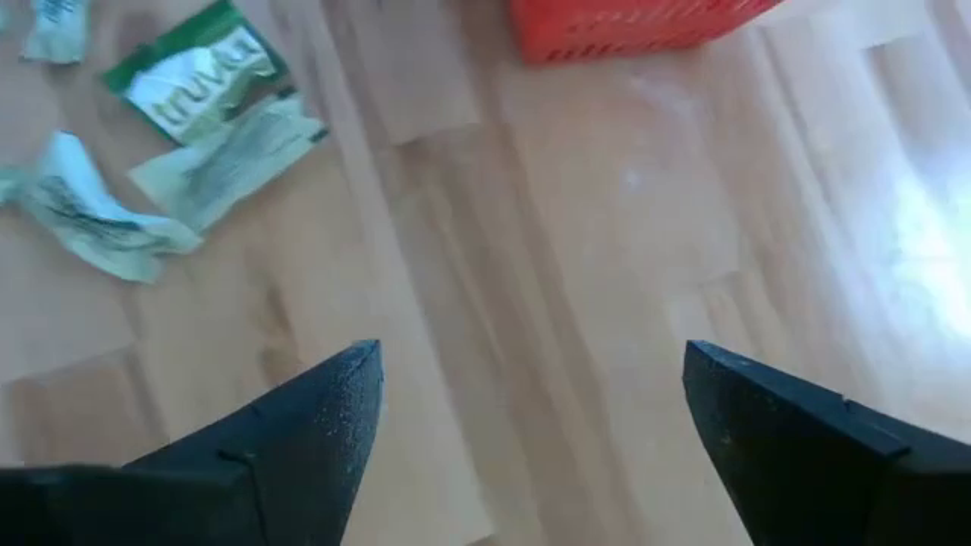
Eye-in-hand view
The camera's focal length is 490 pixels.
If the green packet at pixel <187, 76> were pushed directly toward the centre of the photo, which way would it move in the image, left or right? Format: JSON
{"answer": "right"}

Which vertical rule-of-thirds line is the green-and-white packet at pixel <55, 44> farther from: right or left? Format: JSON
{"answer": "right"}

